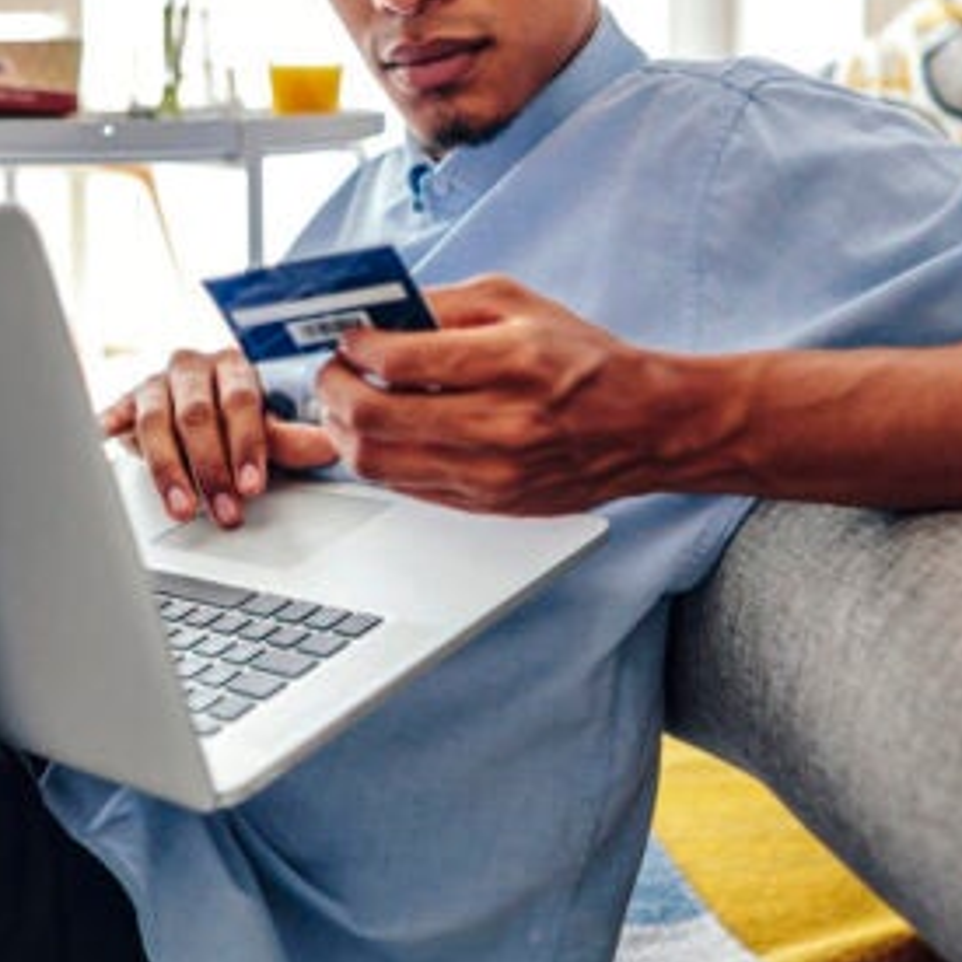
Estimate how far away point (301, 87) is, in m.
2.730
